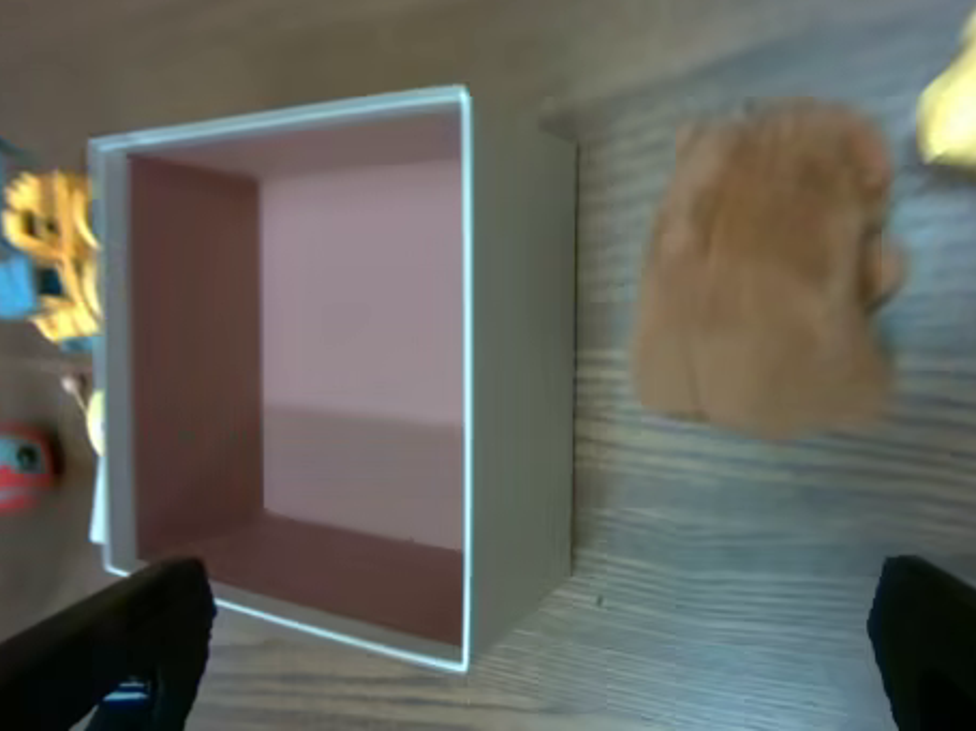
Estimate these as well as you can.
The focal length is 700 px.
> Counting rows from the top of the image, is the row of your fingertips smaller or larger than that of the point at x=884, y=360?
The row number is larger for the fingertips.
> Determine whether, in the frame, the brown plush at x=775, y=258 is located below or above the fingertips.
The brown plush at x=775, y=258 appears above the fingertips in the frame.
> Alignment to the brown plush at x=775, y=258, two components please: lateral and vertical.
Jog 68 mm right and 12 mm up.
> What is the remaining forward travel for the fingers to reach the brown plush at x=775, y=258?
About 116 mm along the axis.
